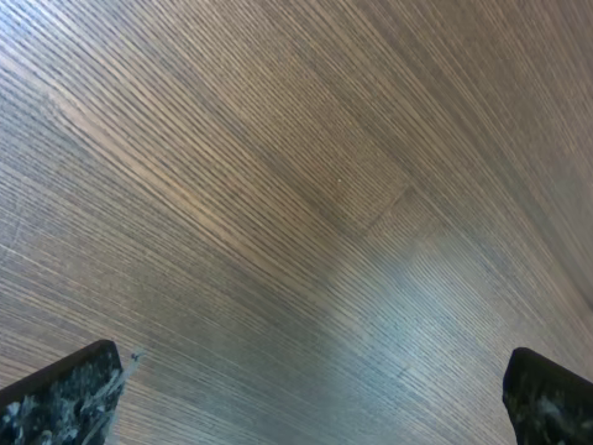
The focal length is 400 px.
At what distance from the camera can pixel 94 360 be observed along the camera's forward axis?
0.09 metres

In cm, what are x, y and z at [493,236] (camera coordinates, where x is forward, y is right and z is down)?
(27.6, 14.0, 1.0)

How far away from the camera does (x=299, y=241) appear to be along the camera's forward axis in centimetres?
22.8

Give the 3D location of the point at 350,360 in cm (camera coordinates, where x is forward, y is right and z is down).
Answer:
(26.4, 3.6, 9.2)

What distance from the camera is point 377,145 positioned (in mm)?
227

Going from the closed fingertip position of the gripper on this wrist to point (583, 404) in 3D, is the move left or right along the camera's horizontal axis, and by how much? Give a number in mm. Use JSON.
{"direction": "right", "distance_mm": 46}

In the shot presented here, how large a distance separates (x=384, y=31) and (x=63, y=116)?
16.1 centimetres

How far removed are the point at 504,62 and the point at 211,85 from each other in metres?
0.18

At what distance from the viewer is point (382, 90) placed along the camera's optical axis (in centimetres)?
21.9

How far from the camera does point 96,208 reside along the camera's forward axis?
19.0 centimetres

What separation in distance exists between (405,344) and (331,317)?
0.218 ft

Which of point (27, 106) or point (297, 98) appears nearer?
point (27, 106)

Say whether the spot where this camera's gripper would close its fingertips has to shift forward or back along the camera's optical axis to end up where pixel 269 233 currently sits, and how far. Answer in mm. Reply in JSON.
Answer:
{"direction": "forward", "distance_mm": 126}

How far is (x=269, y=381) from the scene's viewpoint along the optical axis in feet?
0.81

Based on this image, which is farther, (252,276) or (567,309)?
(567,309)

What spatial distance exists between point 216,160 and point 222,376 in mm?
126

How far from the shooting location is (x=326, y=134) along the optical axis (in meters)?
0.22

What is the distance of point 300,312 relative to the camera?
24.1 centimetres

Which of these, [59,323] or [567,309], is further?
[567,309]

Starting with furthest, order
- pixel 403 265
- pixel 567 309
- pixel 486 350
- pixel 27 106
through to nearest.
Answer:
pixel 567 309
pixel 486 350
pixel 403 265
pixel 27 106

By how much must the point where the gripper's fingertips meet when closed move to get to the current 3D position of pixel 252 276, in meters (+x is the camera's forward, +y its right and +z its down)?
(0.130, -0.028, -0.004)

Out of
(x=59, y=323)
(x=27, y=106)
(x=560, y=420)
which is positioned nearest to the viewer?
(x=560, y=420)

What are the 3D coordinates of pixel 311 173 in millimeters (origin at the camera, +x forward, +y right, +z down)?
(219, 9, -27)

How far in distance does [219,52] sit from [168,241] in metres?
0.09

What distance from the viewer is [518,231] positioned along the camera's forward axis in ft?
0.93

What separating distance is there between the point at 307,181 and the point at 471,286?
15.2 cm

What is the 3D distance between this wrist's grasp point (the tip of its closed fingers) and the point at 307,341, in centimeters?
15.9
